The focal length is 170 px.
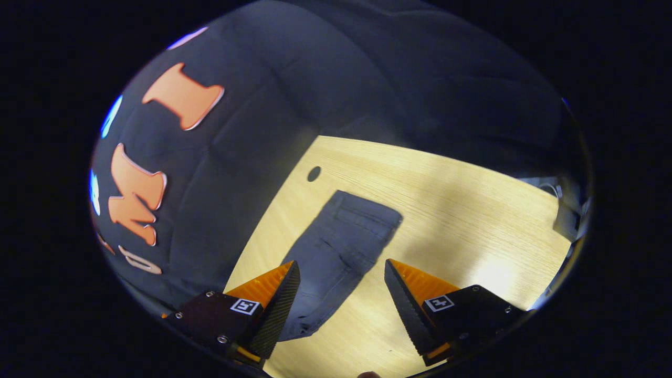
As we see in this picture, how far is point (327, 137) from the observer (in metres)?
0.565

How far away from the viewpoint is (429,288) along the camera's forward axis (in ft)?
0.257

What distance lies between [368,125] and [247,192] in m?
0.536

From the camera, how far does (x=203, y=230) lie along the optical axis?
415 mm

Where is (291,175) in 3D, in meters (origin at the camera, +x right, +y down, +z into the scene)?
(-0.163, -0.072, 0.583)

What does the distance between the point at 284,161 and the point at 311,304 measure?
0.495 metres

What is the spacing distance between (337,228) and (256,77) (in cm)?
50.6

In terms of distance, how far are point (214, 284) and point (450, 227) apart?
921 mm

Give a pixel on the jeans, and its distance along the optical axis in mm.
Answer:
(341, 246), 282 mm

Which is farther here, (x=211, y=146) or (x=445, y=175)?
(x=211, y=146)

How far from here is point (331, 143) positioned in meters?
0.523

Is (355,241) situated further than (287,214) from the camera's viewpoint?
No

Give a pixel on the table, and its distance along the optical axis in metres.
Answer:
(462, 210), 0.185 metres

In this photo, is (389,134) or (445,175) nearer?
(445,175)

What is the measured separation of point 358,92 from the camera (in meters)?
0.471

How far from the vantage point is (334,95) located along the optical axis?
476 mm

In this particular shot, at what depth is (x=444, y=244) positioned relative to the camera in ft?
0.590

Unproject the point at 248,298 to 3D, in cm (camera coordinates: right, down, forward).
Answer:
(-5.3, 7.2, 7.1)

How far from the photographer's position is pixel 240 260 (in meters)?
0.554
